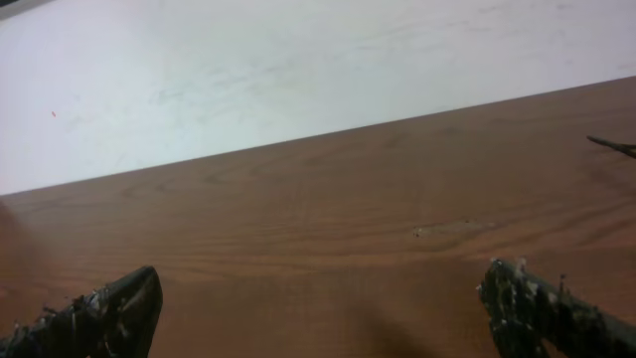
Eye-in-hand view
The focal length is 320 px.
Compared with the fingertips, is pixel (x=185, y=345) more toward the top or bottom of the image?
bottom
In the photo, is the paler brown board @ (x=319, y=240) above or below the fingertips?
above
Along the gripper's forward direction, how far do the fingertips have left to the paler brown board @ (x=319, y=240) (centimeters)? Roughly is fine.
24
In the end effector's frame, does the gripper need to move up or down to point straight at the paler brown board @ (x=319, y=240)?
down
